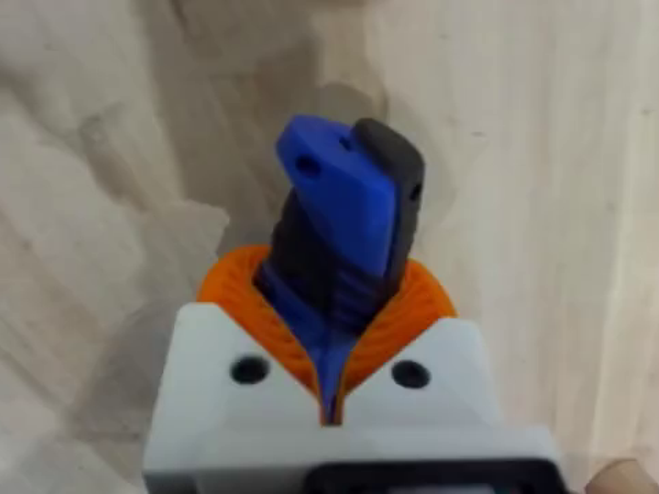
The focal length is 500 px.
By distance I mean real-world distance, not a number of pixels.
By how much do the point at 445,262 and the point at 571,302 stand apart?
0.423 ft

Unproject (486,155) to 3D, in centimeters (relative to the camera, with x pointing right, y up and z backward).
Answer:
(8.5, 5.0, -27.6)

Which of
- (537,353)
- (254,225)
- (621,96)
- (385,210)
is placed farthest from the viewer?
(537,353)

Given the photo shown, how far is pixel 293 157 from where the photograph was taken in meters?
0.17

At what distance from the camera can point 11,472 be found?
0.962 feet

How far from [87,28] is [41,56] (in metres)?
0.02

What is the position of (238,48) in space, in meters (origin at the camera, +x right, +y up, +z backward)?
(-0.037, 0.081, -0.203)

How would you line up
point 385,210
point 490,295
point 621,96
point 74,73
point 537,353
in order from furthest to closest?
1. point 537,353
2. point 490,295
3. point 621,96
4. point 74,73
5. point 385,210

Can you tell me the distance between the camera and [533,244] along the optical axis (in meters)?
0.33

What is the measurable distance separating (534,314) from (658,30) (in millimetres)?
194

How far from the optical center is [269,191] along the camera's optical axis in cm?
24.4

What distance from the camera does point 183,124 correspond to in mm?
213

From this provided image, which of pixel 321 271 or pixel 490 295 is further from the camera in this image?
pixel 490 295

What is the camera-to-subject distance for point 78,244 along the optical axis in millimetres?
227

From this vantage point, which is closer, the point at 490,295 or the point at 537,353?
the point at 490,295

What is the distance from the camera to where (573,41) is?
0.25 meters

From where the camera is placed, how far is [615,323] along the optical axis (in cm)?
41.1

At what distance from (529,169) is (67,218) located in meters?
0.24

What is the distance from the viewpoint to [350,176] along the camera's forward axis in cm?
16.1

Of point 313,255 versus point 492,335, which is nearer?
point 313,255

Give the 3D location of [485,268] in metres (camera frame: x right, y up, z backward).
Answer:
(0.099, -0.014, -0.325)

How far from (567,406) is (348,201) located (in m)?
0.40
